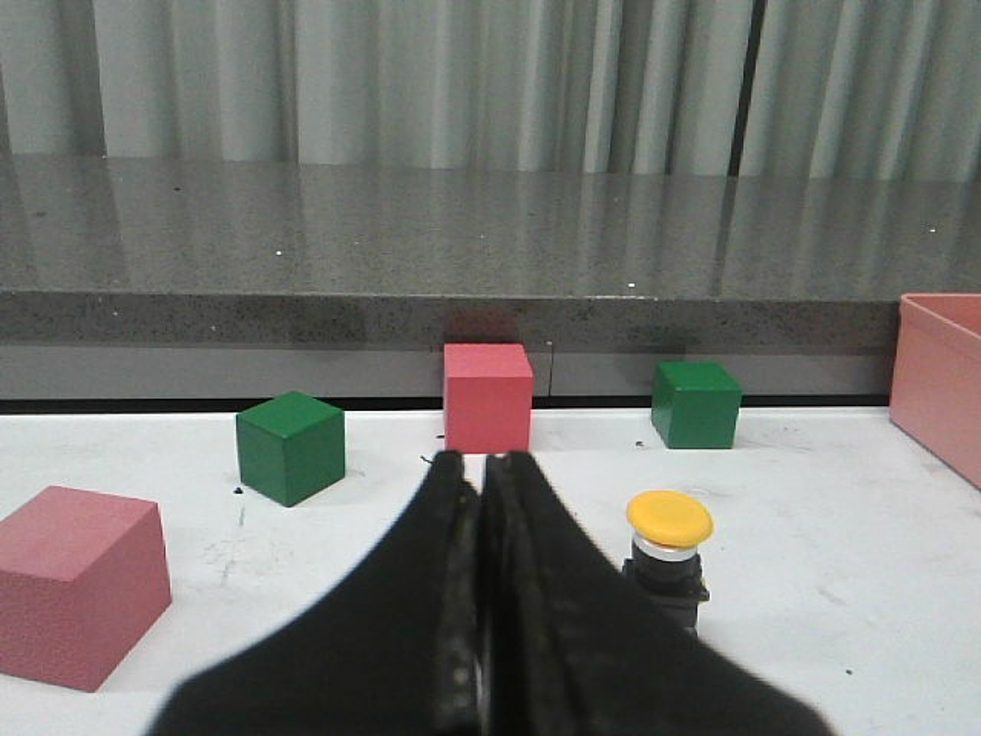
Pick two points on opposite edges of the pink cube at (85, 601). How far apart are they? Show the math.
Actual span ≈ 8.9 cm
Edge pixels: (85, 491), (85, 690)
Span in the image = 690 − 491 = 199 px
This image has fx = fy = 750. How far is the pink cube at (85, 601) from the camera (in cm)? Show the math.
Depth = focal length × actual span ÷ span in the image = 750 × 8.9 ÷ 199 = 33.5 cm
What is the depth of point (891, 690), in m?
0.347
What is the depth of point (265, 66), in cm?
110.2
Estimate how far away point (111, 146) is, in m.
1.087
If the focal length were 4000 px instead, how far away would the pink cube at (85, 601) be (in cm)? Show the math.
Depth = focal length × actual span ÷ span in the image = 4000 × 8.9 ÷ 199 = 178.9 cm
